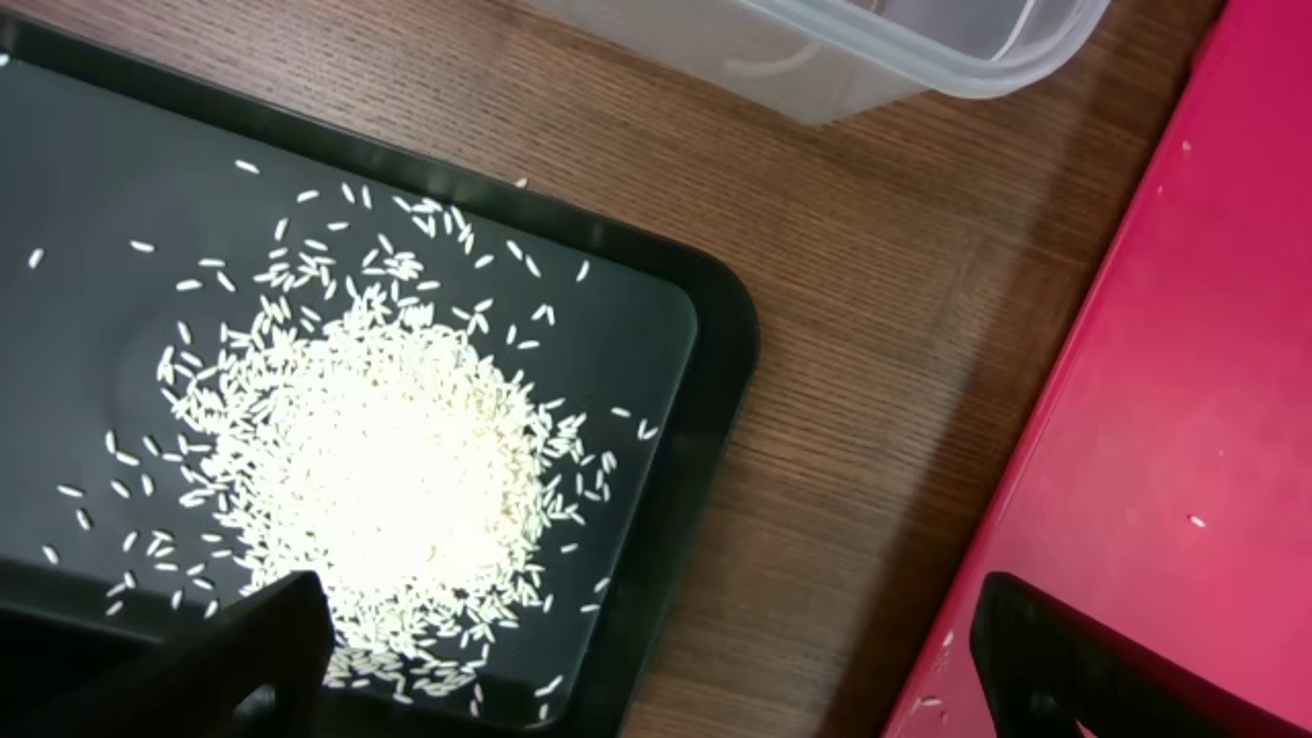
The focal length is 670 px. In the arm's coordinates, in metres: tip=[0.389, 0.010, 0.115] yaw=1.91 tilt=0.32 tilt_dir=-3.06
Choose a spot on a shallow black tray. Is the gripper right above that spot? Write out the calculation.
Shallow black tray: at (718, 370)
Spot straight below the gripper: (623, 418)
Gap right in the image ≈ 0.031 m
Gap up in the image ≈ 0.017 m
Image right, in the arm's axes = (cos(yaw), sin(yaw)) = (cos(1.91), sin(1.91)) = (-0.333, 0.943)
Image up, in the arm's axes = (-sin(yaw), cos(yaw)) = (-0.943, -0.333)
Move = gap right × image right + gap up × image up = 0.031 × (-0.333, 0.943) + 0.017 × (-0.943, -0.333) = (-0.026, 0.024) m
New position = tip + move = (0.389, 0.010) + (-0.026, 0.024) = (0.363, 0.034) m
Length of the move = √((-0.026)² + 0.024²) = 0.035 m
Lined up (within 0.02 m)? 0.035 ≥ 0.02, so no
